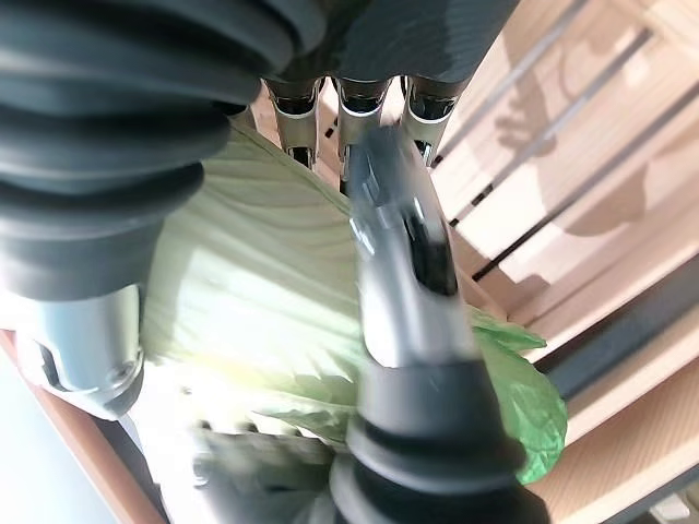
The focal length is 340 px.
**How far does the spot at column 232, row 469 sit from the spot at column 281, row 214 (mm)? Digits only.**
97

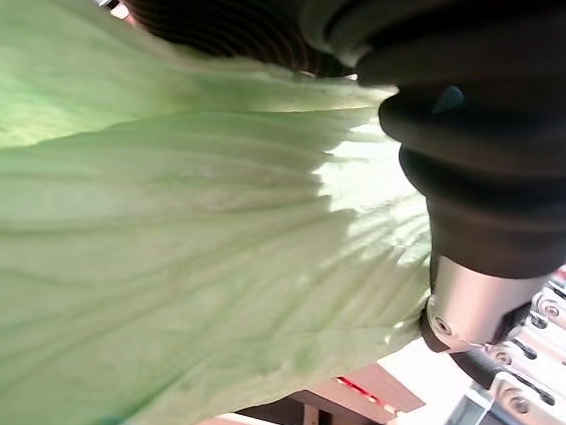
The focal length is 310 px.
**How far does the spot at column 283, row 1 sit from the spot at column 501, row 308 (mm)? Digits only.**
111

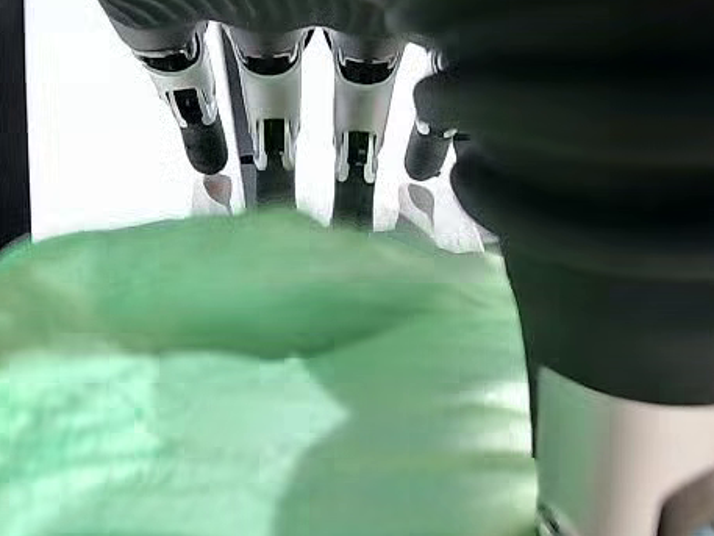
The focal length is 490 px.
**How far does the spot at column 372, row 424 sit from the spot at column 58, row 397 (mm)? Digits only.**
87

